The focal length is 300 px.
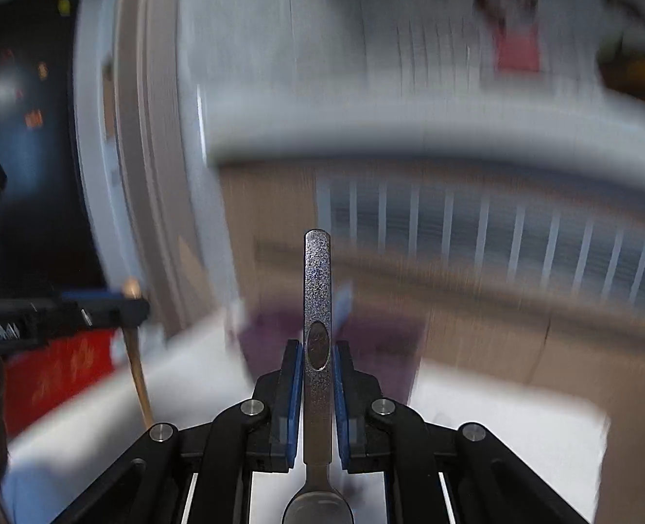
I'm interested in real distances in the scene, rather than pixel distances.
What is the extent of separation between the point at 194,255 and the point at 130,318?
0.328 meters

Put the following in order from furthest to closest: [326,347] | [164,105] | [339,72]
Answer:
[339,72]
[164,105]
[326,347]

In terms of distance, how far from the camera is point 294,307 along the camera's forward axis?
1.112 feet

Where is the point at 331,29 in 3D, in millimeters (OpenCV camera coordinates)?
(27, -602, 604)

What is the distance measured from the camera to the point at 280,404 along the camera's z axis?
0.082 m

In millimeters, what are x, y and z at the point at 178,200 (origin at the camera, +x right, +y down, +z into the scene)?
(-213, -92, 401)

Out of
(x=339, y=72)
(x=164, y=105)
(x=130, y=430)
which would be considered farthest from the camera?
(x=339, y=72)

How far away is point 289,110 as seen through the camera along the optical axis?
315mm

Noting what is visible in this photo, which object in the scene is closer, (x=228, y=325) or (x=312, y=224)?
(x=312, y=224)

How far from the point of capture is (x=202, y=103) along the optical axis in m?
0.396

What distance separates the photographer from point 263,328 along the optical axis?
330 millimetres

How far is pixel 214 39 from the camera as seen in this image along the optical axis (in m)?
0.378

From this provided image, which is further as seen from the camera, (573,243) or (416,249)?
(416,249)

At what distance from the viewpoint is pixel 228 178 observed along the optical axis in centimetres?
45.7

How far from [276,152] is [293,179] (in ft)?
0.151

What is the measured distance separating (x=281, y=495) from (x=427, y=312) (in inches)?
10.00

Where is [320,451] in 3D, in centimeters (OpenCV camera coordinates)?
(0.0, 7.2, 9.8)

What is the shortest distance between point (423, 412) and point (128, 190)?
561 millimetres

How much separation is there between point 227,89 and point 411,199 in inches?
14.30

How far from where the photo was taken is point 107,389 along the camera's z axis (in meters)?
0.312

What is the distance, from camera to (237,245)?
502 mm

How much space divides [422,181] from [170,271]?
1.252 ft

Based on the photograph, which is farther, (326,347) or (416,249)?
(416,249)
